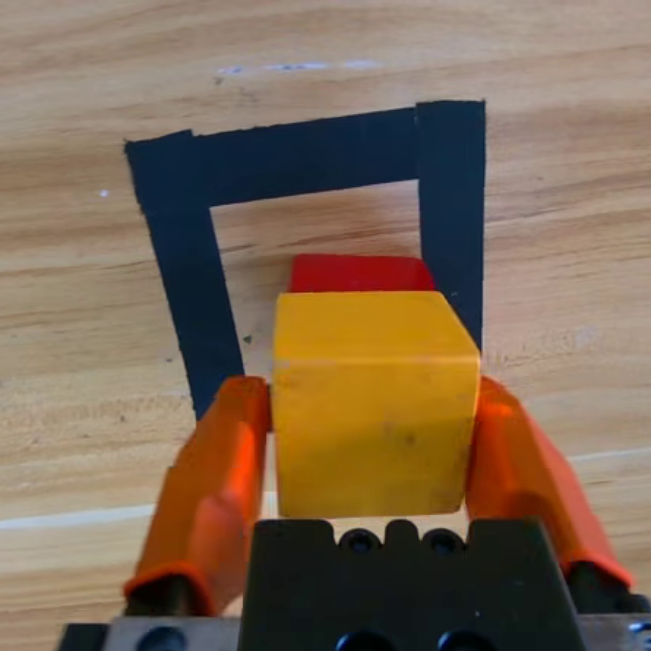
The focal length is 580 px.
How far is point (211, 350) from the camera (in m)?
0.193
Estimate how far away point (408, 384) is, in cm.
11.9
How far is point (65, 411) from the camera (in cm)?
20.1
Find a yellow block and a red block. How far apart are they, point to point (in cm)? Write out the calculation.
Yellow block: pixel (376, 369), depth ≈ 11.7 cm
Red block: pixel (315, 271), depth ≈ 17.2 cm
Gap across the image ≈ 3.2 cm
Depth gap = 17.2 − 11.7 = 5.5 cm
Straight-line distance = √(gap across the image² + depth gap²) = √(3.2² + 5.5²) = 6.4 cm
